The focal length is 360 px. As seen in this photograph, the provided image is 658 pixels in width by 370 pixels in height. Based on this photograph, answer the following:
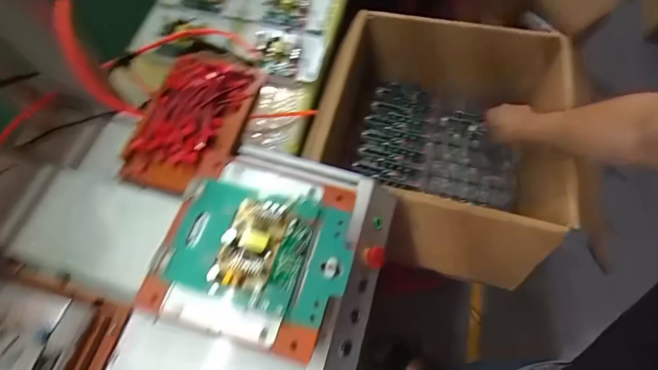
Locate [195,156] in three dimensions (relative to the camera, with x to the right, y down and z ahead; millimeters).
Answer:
(-186, -39, 506)

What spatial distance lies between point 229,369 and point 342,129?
697 millimetres

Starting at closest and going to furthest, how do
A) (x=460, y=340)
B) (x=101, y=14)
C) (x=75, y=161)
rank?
(x=75, y=161)
(x=101, y=14)
(x=460, y=340)

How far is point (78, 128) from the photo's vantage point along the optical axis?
53.6cm

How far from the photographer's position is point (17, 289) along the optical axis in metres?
0.374

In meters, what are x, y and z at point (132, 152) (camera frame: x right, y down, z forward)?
(-0.276, -0.046, 0.512)

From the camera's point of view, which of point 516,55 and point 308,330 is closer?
point 308,330

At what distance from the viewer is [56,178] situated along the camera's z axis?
0.451m

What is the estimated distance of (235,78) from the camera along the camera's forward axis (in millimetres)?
562

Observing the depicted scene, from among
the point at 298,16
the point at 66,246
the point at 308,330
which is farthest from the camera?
the point at 298,16

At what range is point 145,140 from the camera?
507 mm

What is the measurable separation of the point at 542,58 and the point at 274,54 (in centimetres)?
74.0

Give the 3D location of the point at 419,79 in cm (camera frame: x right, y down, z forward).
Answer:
(23.7, -27.6, 95.2)

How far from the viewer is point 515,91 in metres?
1.062

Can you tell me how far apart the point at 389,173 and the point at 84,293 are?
0.580 meters

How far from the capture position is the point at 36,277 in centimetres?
45.4

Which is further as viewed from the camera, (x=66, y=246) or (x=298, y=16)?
(x=298, y=16)

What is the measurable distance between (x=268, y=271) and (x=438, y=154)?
56.2cm

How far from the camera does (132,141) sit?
507 millimetres

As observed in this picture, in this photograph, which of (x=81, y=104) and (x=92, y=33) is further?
(x=92, y=33)

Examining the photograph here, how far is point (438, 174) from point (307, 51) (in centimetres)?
39.6

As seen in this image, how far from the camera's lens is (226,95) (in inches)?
21.50

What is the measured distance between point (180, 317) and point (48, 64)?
0.389 m
